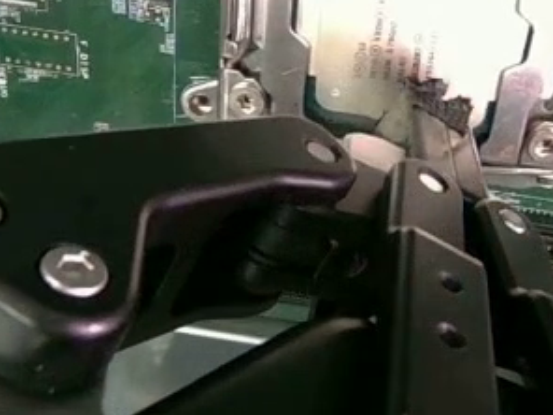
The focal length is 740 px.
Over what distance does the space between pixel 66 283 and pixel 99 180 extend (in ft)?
0.06

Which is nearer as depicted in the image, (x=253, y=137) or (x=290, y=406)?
(x=290, y=406)

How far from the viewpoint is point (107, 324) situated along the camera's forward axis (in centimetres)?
7.4

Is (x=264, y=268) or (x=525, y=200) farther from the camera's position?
(x=525, y=200)

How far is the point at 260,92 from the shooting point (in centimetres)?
16.9

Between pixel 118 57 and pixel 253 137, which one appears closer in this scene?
pixel 253 137

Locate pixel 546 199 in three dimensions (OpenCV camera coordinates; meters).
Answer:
(0.066, -0.002, 0.175)

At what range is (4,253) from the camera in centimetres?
7.6

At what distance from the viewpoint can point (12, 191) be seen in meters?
0.08

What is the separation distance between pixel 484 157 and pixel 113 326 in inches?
4.46

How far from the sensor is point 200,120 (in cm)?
18.2

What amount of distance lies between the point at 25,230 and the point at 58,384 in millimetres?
16

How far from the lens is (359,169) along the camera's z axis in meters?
0.12

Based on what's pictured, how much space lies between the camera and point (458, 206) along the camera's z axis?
0.12 meters

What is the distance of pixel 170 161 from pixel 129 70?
0.09m

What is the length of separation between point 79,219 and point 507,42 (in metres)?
0.10

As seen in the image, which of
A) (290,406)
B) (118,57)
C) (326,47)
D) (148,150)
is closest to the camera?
(290,406)

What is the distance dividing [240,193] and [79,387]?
0.112ft

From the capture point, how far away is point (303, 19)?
0.16 metres

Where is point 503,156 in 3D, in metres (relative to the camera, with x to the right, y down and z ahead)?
(0.052, -0.012, 0.165)

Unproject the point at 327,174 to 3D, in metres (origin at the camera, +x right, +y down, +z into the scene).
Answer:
(0.008, -0.005, 0.111)

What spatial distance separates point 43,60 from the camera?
0.604 ft

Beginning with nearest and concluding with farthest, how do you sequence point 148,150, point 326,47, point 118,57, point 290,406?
point 290,406
point 148,150
point 326,47
point 118,57
